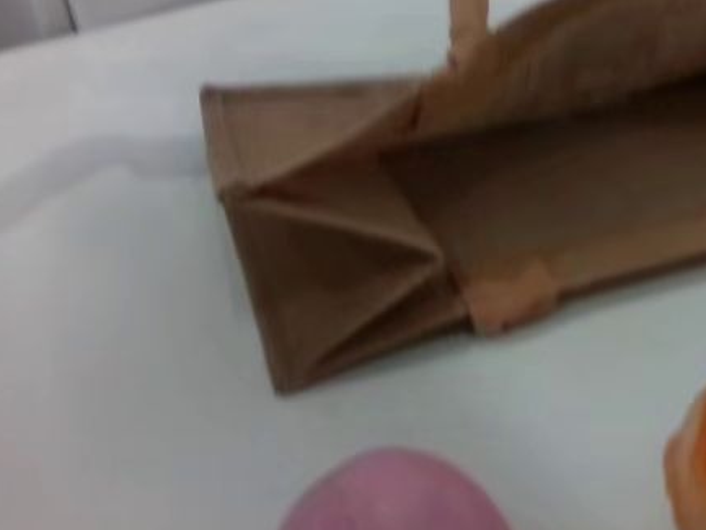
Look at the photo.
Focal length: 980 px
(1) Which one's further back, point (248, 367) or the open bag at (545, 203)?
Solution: the open bag at (545, 203)
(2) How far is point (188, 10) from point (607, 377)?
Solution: 62.9cm
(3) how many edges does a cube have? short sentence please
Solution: a cube has 12 edges.
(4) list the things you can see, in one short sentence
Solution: there's a brown bag with handles, a rounded pink object and part of something orange on a pale surface.
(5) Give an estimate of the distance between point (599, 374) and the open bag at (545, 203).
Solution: 12.5cm
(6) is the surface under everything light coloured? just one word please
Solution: yes
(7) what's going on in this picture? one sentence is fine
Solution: a brown bag with handles lies open on its side on a whitish surface, with a rounded pink object below it and something orange at the right edge.
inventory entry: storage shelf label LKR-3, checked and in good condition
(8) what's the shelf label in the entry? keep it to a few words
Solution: LKR-3
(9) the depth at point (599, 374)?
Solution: 39.2cm
